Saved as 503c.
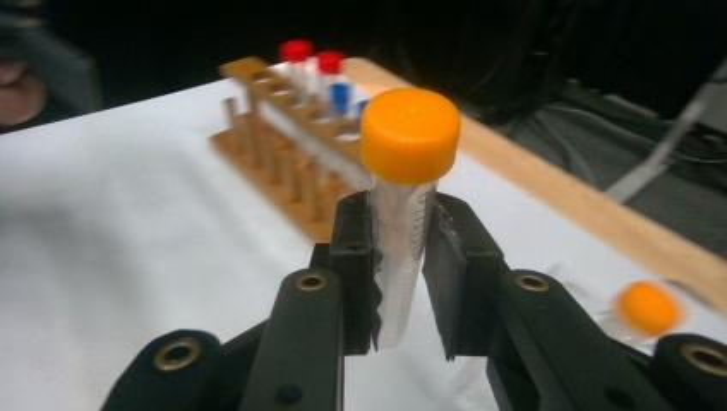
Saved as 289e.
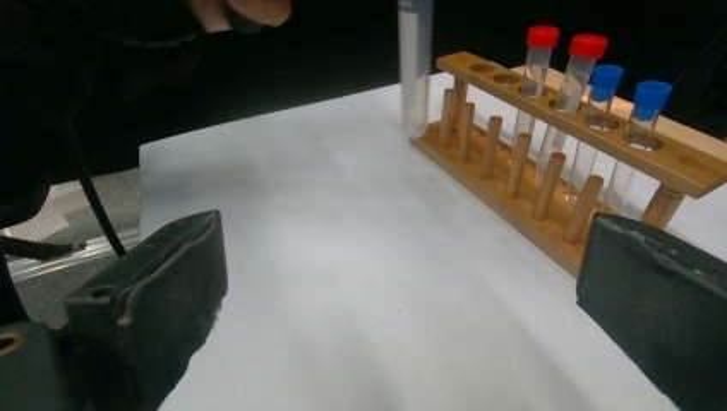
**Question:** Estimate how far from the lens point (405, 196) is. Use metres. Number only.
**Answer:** 0.342

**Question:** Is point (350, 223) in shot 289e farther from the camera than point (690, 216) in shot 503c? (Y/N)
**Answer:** N

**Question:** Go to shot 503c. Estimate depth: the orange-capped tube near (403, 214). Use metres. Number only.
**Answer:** 0.079

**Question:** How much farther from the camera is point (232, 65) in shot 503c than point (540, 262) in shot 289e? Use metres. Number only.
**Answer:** 0.085

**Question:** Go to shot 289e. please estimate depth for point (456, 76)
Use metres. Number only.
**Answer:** 0.349

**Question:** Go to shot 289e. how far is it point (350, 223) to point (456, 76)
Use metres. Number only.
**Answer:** 0.171

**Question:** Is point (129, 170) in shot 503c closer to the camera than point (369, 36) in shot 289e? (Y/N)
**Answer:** Y

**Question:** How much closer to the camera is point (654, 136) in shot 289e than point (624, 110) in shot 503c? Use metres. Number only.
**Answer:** 1.553

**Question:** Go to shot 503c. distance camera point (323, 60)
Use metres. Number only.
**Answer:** 0.275

